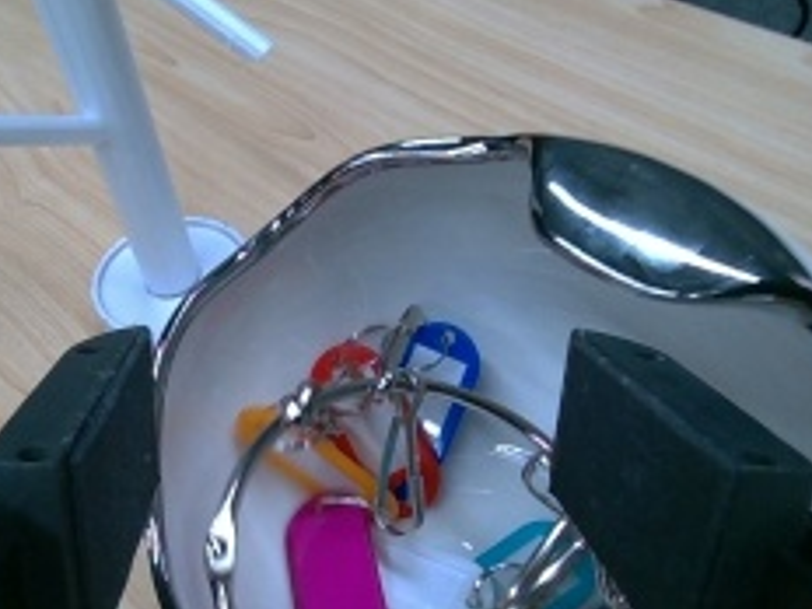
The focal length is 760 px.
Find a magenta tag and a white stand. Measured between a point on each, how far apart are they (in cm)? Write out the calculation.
Magenta tag: pixel (330, 547), depth ≈ 18.0 cm
White stand: pixel (169, 250), depth ≈ 24.9 cm
Difference in the image plane ≈ 9.4 cm
Depth difference = 24.9 − 18.0 = 6.9 cm
Straight-line distance = √(difference in the image plane² + depth difference²) = √(9.4² + 6.9²) = 11.7 cm
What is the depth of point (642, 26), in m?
0.341
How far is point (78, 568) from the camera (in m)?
0.074
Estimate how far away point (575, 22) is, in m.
0.349
